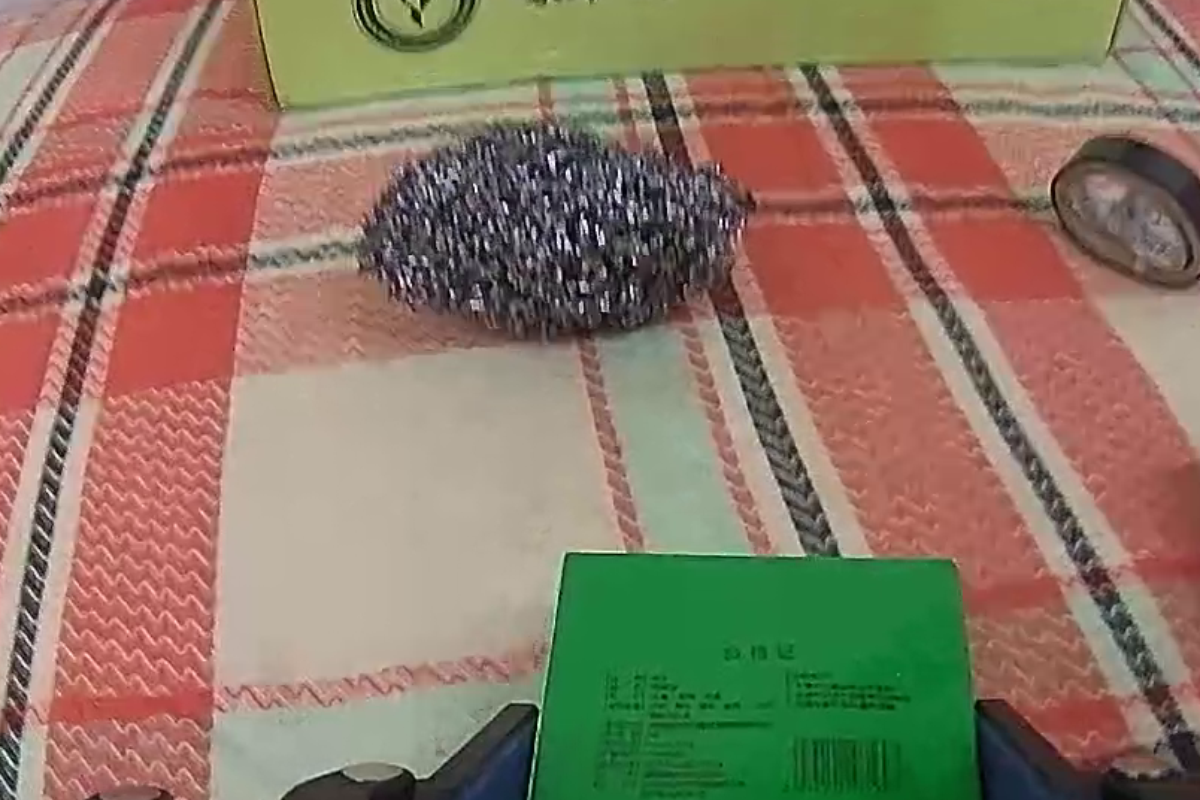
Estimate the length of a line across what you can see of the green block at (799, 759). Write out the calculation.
True size ≈ 5.7 cm
Opposite edges: (537, 755), (974, 763)
Size in the image = √((974 - 537)² + (763 - 755)²) = 437 px
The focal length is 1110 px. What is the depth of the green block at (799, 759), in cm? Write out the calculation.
Depth = focal length · true size / size in the image = 1110 · 5.7 / 437 = 14.5 cm
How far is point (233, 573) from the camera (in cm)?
19.3
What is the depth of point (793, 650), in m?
0.150
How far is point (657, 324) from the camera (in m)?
0.247
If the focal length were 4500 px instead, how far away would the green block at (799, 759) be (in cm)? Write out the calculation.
Depth = focal length · true size / size in the image = 4500 · 5.7 / 437 = 58.7 cm
